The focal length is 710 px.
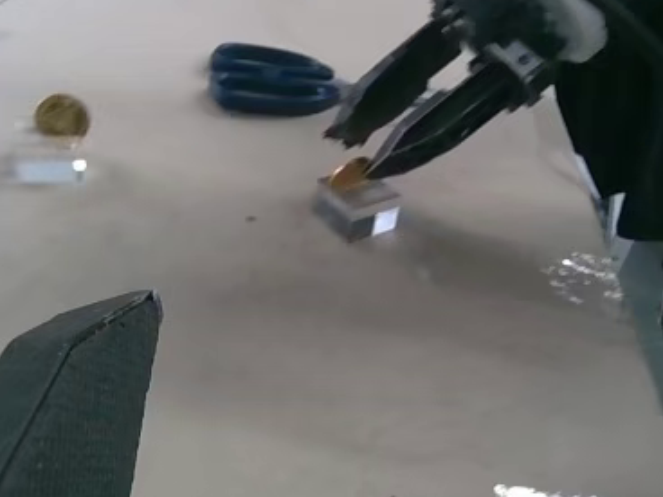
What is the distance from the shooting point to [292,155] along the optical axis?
36.9cm

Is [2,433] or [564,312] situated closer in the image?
[2,433]

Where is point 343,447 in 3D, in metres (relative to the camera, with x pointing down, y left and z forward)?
(0.062, -0.004, 0.219)

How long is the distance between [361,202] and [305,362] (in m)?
0.094

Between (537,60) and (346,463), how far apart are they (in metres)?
0.172

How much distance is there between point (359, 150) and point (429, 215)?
0.061 metres

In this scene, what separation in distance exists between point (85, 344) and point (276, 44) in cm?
43.2

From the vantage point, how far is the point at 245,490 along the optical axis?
7.92 inches

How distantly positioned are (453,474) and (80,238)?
17.2cm

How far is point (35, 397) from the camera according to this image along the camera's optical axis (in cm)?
6.7

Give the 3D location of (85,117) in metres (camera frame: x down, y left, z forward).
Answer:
(-0.060, 0.113, 0.333)

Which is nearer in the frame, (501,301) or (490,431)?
(490,431)

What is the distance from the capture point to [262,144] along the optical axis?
1.230ft

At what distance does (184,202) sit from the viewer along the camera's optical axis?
321 mm

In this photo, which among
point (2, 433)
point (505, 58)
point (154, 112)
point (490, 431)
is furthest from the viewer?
point (154, 112)

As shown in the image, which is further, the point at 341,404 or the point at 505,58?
the point at 505,58

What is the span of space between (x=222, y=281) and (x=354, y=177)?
0.280 ft

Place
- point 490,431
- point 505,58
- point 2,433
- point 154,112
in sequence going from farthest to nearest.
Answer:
point 154,112 > point 505,58 > point 490,431 > point 2,433

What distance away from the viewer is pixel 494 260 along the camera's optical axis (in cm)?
31.6

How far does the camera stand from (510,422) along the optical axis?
237 mm

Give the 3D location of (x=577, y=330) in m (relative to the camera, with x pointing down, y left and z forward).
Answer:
(0.033, -0.098, 0.282)

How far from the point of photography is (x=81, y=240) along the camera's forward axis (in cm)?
28.7

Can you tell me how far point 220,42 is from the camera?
0.474m
